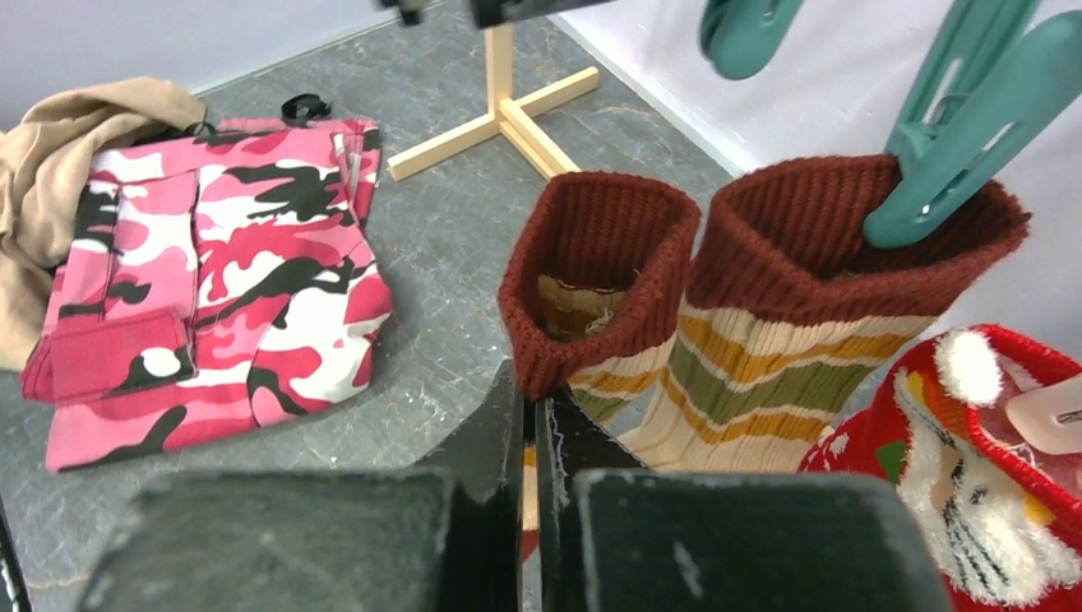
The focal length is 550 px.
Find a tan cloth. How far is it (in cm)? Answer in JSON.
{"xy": [88, 120], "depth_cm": 51.6}
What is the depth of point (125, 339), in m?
0.432
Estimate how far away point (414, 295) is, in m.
0.511
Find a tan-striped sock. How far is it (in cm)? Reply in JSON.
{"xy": [805, 305], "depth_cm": 12.1}
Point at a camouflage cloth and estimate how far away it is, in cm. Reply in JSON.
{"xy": [220, 302], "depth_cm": 46.2}
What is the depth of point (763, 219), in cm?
13.5
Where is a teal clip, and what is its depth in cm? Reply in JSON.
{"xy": [997, 86], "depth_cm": 10.2}
